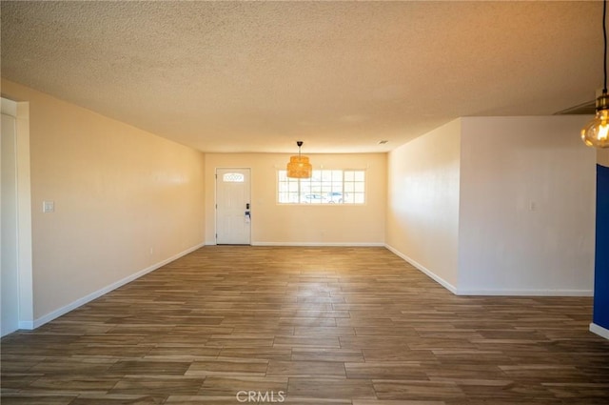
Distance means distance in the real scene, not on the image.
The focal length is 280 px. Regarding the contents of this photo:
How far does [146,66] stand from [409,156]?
5044mm

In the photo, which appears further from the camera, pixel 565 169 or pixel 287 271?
pixel 287 271

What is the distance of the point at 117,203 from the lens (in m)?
4.25

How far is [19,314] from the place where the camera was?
2.93 meters

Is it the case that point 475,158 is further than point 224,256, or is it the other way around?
point 224,256

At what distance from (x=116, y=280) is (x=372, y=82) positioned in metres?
4.43

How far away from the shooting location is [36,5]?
1637mm

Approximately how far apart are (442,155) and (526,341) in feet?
9.12

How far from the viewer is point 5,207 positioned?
2.82 meters

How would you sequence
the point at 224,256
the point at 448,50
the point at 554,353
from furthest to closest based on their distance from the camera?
the point at 224,256 → the point at 554,353 → the point at 448,50

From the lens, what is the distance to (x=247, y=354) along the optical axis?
2.51 metres

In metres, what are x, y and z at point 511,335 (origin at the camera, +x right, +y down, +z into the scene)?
(2.08, 1.34, 2.85)

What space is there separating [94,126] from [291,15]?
11.3ft

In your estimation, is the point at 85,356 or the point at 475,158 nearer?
the point at 85,356

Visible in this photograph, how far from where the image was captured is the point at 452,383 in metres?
2.13

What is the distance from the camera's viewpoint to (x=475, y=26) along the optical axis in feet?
5.97

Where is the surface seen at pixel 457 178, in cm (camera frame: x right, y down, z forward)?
(221, -34, 409)

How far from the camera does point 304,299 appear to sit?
12.4 ft

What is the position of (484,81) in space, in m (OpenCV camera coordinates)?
(1.73, -1.16, 2.71)

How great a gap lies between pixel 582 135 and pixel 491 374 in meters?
1.88

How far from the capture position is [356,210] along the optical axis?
771 centimetres

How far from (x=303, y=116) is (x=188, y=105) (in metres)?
1.46

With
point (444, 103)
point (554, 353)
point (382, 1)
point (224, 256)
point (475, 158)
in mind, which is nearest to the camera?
point (382, 1)
